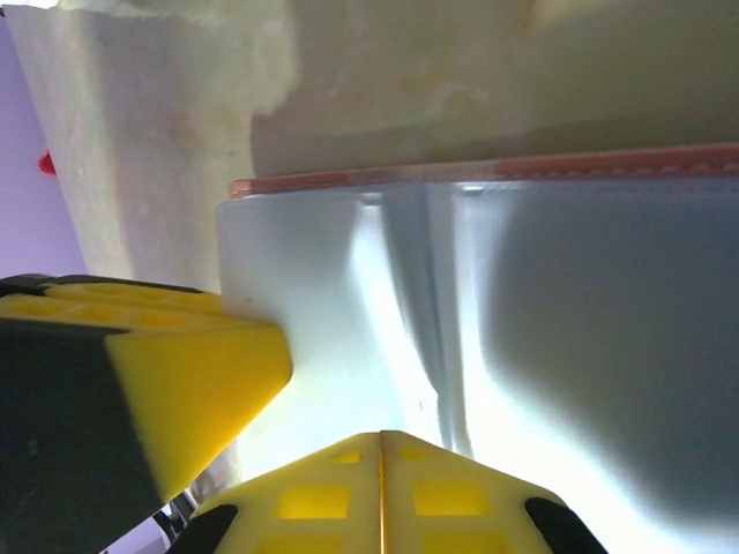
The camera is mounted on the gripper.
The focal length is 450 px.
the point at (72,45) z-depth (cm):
27.6
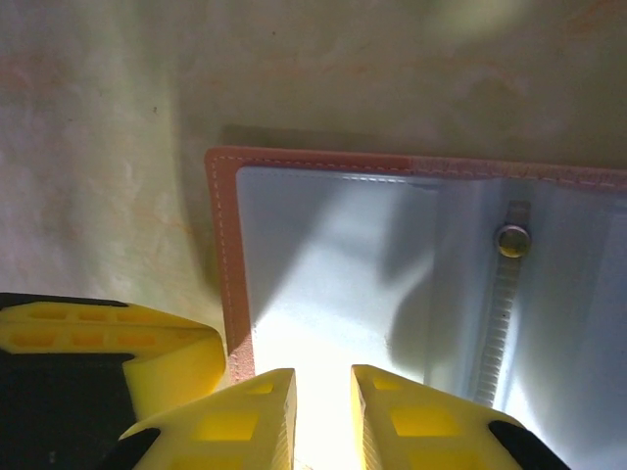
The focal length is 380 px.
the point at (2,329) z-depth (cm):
9.8
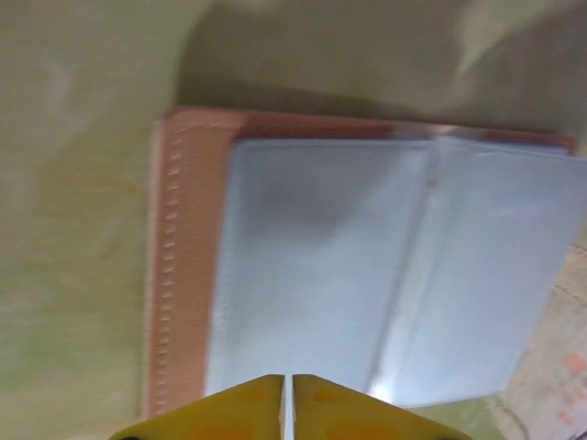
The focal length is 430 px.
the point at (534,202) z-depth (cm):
14.4
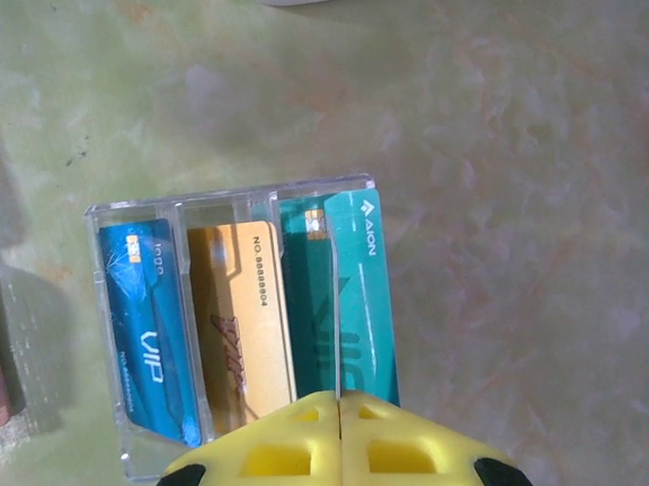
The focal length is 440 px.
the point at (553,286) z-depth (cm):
22.7
